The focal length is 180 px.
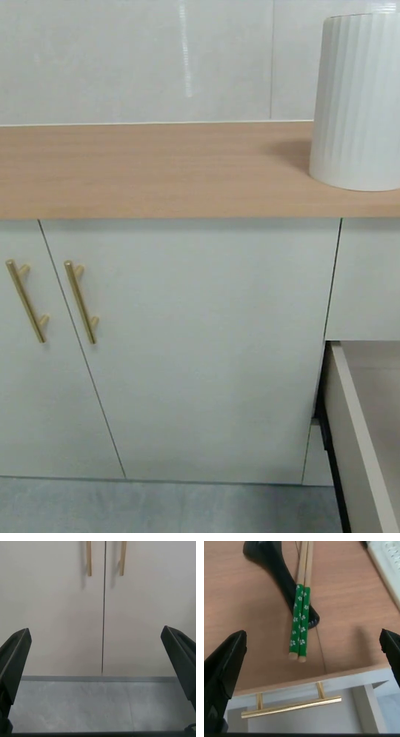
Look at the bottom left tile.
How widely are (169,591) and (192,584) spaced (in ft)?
0.187

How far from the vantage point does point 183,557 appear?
1.436 feet

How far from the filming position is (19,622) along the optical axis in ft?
1.811

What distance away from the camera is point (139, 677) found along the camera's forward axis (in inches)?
30.03

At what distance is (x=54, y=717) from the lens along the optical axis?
2.389 feet

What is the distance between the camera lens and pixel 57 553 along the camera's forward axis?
1.372 ft

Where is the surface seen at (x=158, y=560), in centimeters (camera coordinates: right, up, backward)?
(14.4, 18.7, -44.0)

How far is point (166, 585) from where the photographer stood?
484 mm

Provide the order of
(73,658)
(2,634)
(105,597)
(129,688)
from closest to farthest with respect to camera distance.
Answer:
(105,597)
(2,634)
(73,658)
(129,688)

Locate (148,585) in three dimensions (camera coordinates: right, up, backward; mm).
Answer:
(132, 141, -483)

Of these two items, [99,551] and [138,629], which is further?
[138,629]

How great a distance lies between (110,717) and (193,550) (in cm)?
63.8

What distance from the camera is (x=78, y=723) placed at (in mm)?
716

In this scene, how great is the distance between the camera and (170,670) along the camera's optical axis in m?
0.735

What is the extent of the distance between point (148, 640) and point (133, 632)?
0.223 feet

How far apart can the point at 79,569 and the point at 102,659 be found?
355 millimetres

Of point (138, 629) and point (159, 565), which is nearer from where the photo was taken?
point (159, 565)

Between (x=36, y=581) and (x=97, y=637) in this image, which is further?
(x=97, y=637)

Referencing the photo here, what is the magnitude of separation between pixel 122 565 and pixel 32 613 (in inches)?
11.63

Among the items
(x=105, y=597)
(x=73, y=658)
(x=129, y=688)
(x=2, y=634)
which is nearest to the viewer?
(x=105, y=597)

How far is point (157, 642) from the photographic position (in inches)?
24.75

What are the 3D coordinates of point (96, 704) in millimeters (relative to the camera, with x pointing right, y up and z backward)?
(-7, -285, -778)

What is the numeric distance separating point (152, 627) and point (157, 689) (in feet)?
1.274
